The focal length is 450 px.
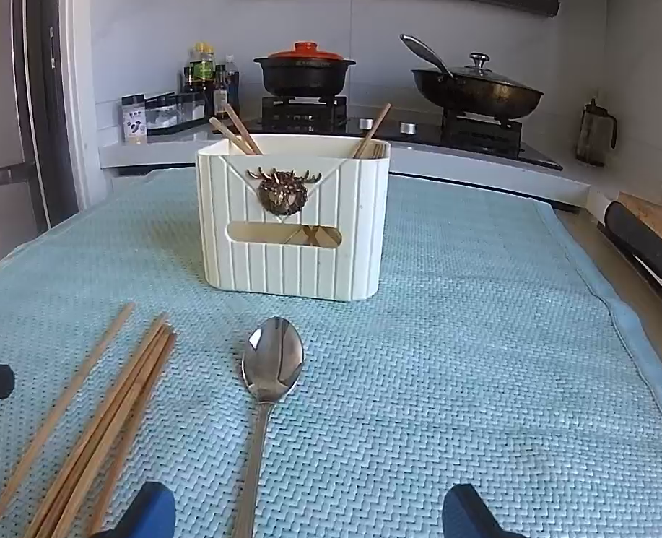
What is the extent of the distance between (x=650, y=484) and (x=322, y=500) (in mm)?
210

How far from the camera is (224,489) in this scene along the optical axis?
200 millimetres

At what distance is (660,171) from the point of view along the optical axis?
2.565 feet

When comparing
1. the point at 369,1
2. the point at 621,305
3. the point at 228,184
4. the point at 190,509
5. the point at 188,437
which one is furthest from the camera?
the point at 369,1

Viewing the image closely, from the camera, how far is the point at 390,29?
1202 mm

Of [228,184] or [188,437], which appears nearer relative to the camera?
[188,437]

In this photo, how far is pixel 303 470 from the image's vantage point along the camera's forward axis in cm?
21.5

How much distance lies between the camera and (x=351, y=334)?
1.083 feet

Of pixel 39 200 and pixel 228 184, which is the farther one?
pixel 39 200

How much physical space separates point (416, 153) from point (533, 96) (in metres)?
0.384

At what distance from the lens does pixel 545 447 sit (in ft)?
0.760

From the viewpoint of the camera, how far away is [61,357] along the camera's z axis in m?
0.296

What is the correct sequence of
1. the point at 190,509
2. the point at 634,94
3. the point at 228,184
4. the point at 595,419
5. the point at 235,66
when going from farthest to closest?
the point at 235,66
the point at 634,94
the point at 228,184
the point at 595,419
the point at 190,509

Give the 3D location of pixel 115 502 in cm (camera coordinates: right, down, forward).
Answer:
(-11.1, 11.4, 18.4)

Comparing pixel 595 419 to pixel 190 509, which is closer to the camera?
pixel 190 509

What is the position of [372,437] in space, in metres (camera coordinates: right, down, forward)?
(0.025, 0.095, 0.241)

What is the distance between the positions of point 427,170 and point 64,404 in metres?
0.706

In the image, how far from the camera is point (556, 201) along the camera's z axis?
0.761 m

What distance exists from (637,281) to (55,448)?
652 millimetres

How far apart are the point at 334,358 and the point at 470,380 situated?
9.7 centimetres

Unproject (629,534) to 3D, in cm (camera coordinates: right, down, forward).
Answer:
(17.1, 13.3, 17.2)

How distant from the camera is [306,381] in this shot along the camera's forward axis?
285 mm

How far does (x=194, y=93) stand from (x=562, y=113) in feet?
3.494
